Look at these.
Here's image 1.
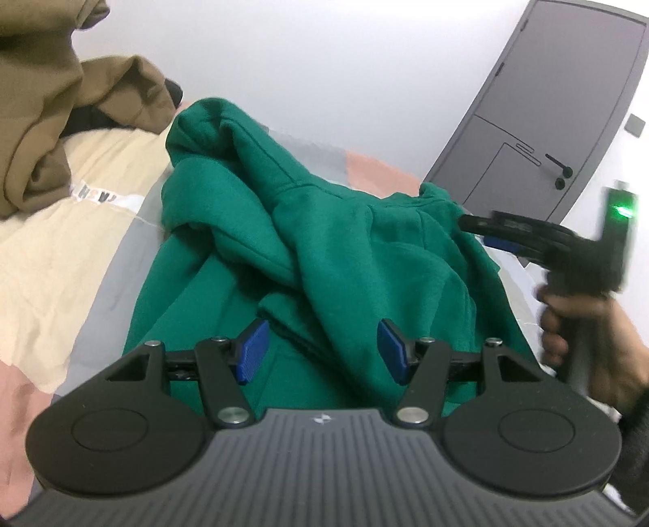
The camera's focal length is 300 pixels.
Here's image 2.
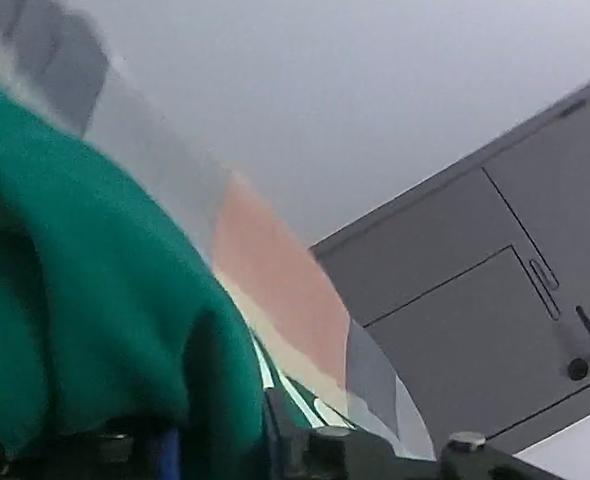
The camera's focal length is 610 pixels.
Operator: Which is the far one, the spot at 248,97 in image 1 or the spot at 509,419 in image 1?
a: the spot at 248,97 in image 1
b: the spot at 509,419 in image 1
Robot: a
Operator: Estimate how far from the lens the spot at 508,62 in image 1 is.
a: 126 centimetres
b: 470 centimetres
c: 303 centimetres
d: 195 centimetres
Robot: a
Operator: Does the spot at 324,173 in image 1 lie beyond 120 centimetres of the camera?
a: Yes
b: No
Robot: b
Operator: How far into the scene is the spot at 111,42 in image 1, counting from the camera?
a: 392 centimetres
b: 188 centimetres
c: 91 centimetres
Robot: c
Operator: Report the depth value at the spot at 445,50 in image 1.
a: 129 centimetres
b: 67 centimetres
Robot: a
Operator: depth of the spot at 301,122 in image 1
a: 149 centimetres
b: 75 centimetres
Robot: a
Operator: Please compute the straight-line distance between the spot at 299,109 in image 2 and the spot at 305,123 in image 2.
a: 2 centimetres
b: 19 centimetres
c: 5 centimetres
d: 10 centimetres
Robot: c
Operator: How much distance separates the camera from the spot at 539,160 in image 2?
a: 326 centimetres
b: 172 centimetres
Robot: b
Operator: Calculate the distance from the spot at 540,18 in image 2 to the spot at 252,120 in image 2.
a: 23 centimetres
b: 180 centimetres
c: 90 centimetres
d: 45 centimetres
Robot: c
